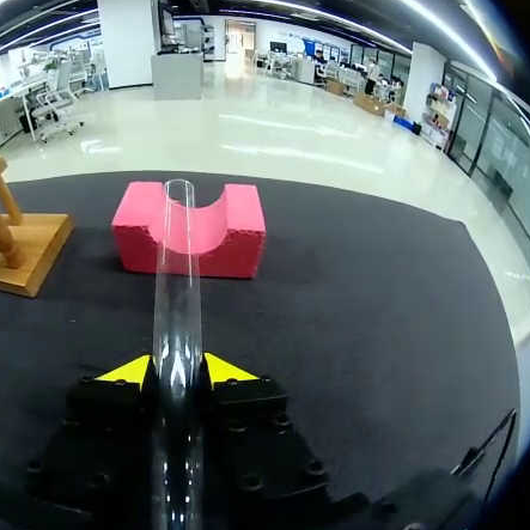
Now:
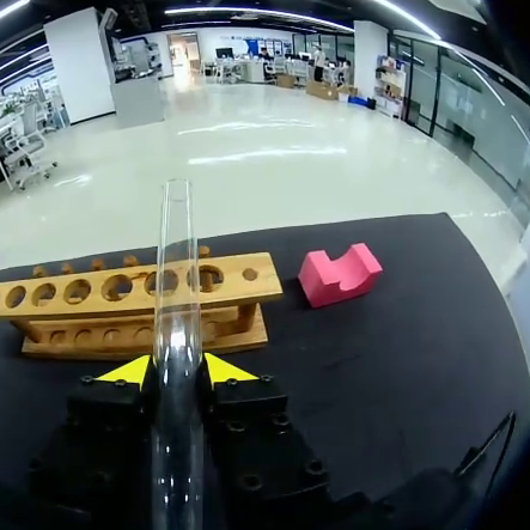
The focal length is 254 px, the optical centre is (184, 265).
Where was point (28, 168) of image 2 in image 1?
[54, 122]
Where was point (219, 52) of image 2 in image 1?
[273, 45]
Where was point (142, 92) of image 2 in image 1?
[183, 68]
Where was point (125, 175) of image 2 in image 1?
[145, 144]
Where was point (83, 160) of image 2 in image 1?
[113, 125]
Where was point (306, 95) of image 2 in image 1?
[353, 105]
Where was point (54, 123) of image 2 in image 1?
[93, 85]
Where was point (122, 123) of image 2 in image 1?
[157, 95]
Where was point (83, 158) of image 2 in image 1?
[114, 123]
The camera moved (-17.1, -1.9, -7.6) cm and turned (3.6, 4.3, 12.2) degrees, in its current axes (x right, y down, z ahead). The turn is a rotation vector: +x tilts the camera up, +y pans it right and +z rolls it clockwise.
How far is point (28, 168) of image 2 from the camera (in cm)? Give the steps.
Same point in image 1: (54, 122)
Lens distortion: too large to triangulate
Depth ≈ 252.2 cm
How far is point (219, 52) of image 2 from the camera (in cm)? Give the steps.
Same point in image 1: (273, 45)
Lens distortion: too large to triangulate
Depth ≈ 441.5 cm
